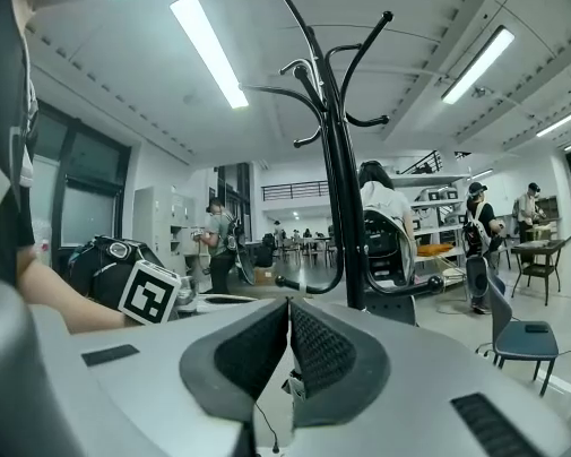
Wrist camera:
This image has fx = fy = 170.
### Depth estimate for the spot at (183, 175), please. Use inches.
approximately 113.7in

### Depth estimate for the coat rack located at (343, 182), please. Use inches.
approximately 10.9in

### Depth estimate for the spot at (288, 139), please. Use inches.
approximately 112.4in

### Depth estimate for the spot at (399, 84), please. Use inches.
approximately 59.0in

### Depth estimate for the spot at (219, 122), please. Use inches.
approximately 86.9in

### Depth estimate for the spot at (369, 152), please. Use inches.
approximately 112.8in

